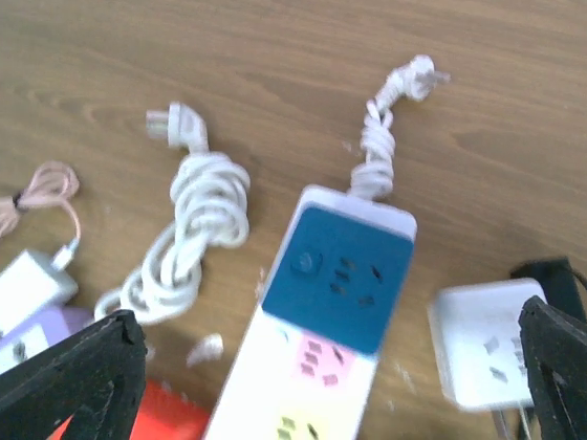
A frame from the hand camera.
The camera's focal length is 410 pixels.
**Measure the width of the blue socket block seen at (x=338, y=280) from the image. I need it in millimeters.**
57 millimeters

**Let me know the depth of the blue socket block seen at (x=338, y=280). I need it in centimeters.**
19.3 centimeters

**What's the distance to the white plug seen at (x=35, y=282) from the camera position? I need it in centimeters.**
27.4 centimeters

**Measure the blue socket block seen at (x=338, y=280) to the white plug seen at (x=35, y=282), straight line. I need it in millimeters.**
220 millimeters

